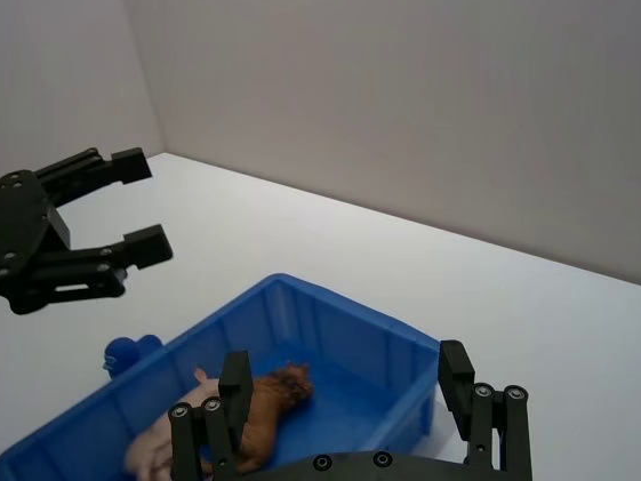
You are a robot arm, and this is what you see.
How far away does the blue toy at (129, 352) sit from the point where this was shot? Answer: approximately 38.2 centimetres
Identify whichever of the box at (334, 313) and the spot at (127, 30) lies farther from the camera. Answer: the spot at (127, 30)
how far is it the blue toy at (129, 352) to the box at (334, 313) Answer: approximately 17.7 centimetres
